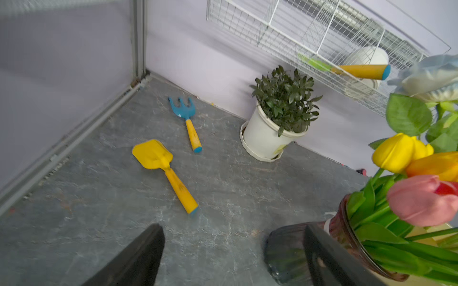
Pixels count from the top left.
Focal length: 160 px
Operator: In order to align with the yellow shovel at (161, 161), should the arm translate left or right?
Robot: left
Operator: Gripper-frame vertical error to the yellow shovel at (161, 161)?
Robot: 11.2cm down
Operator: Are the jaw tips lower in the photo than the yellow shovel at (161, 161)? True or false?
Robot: true
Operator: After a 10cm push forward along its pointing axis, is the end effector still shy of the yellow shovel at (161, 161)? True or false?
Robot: true
